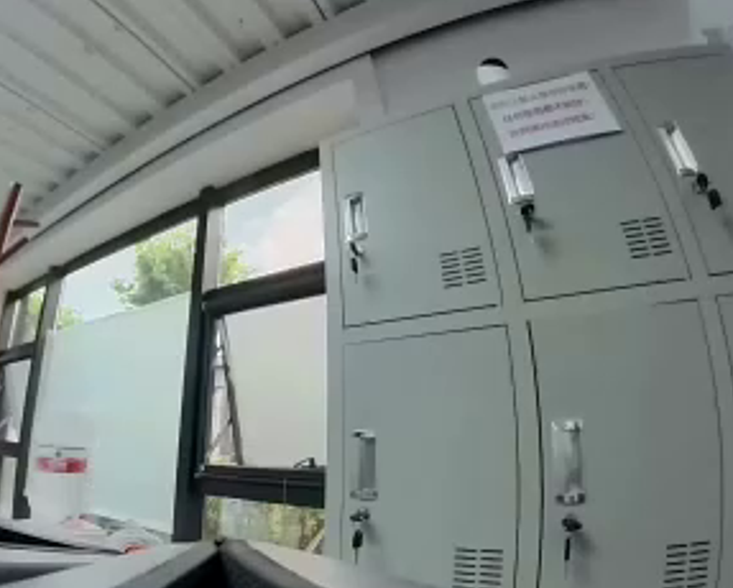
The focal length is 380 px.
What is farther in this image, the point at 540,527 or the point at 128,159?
the point at 128,159

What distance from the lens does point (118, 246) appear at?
2211 millimetres

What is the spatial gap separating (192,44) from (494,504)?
1988 millimetres

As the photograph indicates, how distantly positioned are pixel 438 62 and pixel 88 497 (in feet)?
6.939

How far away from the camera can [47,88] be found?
4.656 feet

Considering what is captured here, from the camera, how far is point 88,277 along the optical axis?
7.529ft

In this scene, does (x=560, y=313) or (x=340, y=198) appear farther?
(x=340, y=198)

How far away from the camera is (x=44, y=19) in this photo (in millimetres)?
1127

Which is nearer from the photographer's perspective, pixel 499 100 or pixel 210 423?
pixel 499 100

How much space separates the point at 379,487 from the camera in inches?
22.17

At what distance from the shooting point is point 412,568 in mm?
502

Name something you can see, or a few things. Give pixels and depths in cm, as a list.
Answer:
- lockers (575,394): 53.8 cm

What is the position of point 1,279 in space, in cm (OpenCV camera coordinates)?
(-313.1, -24.5, 239.7)

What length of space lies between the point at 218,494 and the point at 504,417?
1293mm

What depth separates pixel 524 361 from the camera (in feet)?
1.886

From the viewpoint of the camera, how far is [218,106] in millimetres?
1644

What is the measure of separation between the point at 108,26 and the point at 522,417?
201.5 centimetres

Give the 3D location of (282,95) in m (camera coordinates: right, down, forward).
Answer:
(-0.326, -0.894, 1.651)
